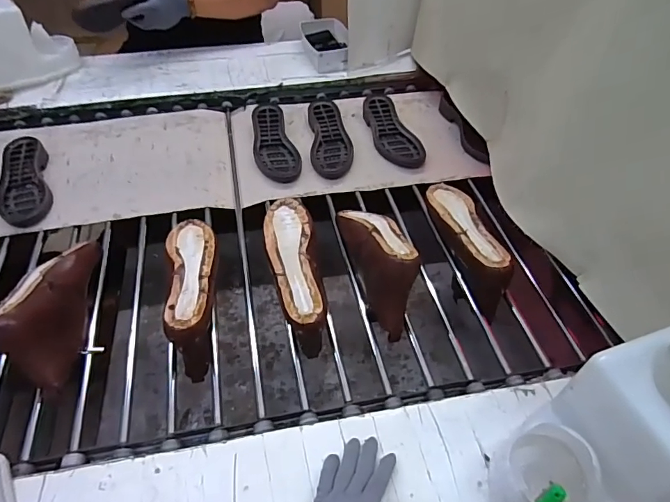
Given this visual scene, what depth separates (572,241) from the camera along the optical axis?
626mm

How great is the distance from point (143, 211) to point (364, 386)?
0.523 metres

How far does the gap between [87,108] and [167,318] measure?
2.345 ft

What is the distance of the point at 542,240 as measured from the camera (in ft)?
2.222

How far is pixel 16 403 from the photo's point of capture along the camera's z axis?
60.8 cm

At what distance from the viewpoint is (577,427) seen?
1.586 ft

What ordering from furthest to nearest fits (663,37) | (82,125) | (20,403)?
(82,125), (20,403), (663,37)

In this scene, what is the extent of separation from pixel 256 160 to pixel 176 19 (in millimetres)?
486

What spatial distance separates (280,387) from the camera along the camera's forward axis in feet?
2.557

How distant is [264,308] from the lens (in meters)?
0.904

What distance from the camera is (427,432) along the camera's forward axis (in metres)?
0.544

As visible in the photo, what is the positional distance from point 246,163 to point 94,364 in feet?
1.621

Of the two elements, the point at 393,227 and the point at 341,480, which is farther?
the point at 393,227

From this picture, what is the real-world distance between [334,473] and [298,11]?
191.4 cm

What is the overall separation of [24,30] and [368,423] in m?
1.133

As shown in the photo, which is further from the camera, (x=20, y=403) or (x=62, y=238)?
(x=62, y=238)

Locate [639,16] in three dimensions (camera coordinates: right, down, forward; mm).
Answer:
(342, -263, 502)

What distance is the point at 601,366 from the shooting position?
44.1 centimetres

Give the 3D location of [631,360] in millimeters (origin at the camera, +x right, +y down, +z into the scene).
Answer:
(287, 106, 430)

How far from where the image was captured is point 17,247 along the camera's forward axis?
0.796m

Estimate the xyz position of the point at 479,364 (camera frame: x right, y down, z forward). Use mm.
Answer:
(270, 212, 832)

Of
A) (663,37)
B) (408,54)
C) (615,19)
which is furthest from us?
(408,54)

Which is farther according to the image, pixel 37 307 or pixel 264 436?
pixel 37 307
